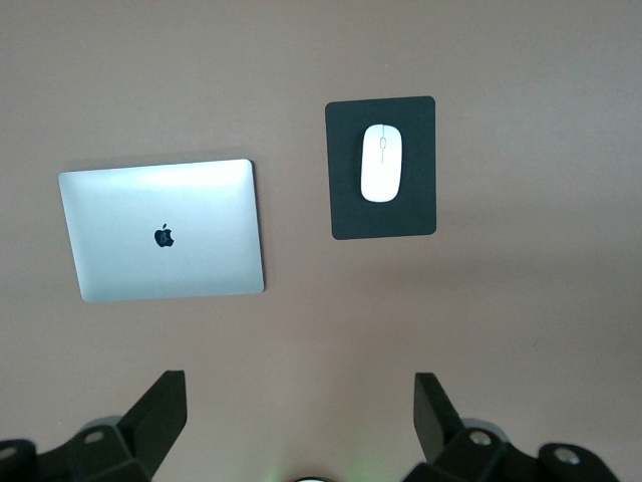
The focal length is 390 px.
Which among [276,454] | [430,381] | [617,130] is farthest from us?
[276,454]

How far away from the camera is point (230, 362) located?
26.05 inches

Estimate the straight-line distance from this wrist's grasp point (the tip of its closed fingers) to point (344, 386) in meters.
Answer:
0.537

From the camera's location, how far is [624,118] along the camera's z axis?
57.9 centimetres

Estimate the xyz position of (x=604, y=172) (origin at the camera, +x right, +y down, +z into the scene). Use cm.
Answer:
(43.2, -11.3, 59.4)

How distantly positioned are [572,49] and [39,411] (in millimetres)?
1049

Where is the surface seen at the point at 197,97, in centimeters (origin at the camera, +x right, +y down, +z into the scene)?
(-19.1, -22.1, 58.0)

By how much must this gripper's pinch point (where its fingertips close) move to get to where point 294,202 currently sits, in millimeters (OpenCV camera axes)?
(-36, -129, 444)

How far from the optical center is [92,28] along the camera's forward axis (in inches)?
22.16

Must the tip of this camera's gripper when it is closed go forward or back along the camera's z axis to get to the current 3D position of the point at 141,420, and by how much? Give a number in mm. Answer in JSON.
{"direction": "back", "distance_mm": 50}

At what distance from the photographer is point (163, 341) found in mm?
656

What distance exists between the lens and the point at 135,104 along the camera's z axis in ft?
1.912

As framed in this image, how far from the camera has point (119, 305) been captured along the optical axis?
645 mm

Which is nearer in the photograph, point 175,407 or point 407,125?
point 175,407

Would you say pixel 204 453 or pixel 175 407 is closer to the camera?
pixel 175 407

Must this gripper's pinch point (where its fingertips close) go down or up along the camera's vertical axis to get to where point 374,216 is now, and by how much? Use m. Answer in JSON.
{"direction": "up", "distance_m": 0.108}

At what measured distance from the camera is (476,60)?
0.565 metres

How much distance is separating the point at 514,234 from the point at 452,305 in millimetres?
149

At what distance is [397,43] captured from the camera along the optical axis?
0.562m

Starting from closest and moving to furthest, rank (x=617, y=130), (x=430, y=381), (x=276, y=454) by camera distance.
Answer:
(x=430, y=381) < (x=617, y=130) < (x=276, y=454)

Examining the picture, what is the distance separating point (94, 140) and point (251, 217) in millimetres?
268

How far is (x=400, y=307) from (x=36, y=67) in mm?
668

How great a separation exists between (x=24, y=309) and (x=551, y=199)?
87.8 centimetres

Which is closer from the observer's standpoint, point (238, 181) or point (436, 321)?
point (238, 181)

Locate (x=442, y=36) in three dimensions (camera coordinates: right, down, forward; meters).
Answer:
(0.172, -0.302, 0.560)

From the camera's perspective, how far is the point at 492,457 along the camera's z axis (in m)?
0.097

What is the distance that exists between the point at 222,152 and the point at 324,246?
21.5cm
